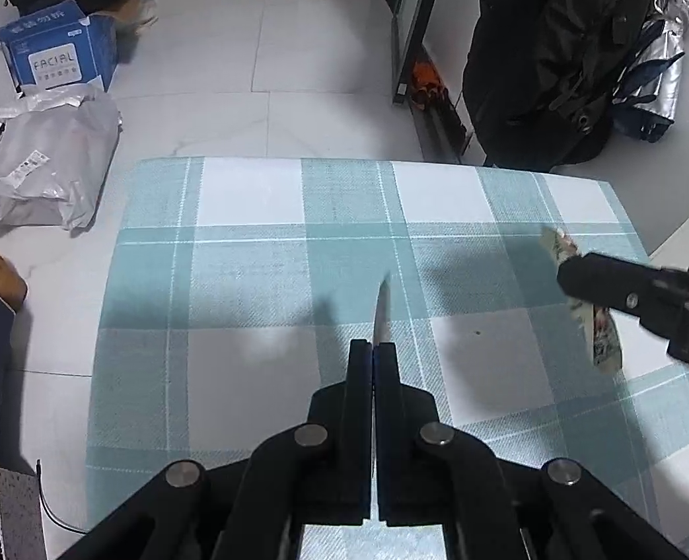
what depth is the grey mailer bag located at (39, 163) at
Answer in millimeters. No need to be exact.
Approximately 624 mm

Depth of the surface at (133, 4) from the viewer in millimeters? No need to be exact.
Approximately 853 mm

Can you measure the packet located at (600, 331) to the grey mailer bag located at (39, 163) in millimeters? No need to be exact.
Approximately 902 mm

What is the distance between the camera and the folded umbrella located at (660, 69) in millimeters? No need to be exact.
Approximately 304 mm

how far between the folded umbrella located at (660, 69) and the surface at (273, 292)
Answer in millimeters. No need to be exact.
Approximately 463 mm

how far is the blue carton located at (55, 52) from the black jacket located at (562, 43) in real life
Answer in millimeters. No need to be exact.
Approximately 1156 mm

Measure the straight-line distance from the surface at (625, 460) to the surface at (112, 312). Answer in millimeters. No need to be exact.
Approximately 350 mm

